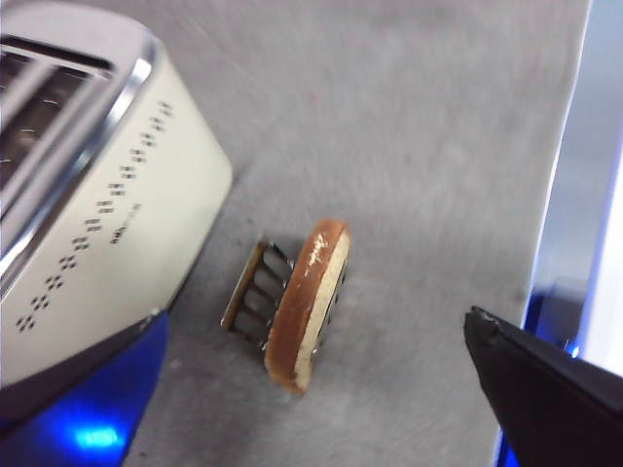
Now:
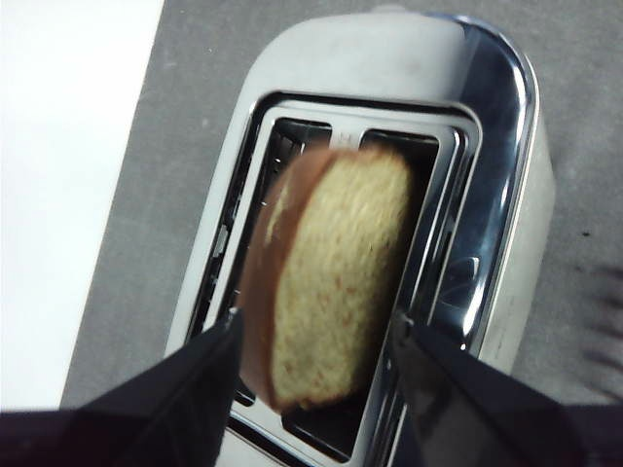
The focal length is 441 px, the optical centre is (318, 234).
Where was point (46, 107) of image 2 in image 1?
out of view
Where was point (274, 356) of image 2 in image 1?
on the gripper
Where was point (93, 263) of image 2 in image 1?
out of view
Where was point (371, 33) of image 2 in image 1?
[77, 15]
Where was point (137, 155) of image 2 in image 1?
out of view
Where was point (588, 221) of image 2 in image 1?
[253, 212]
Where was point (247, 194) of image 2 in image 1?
out of view
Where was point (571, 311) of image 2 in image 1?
[229, 272]
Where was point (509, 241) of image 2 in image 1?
[115, 140]
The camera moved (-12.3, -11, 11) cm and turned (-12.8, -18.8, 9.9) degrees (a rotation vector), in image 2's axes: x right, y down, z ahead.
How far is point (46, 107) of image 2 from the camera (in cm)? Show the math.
Same point in image 1: out of view, so can't triangulate
Estimated depth: about 49.4 cm
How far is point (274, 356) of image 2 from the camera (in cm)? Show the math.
Same point in image 1: it moves with the camera, so can't triangulate
Estimated depth: about 11.1 cm
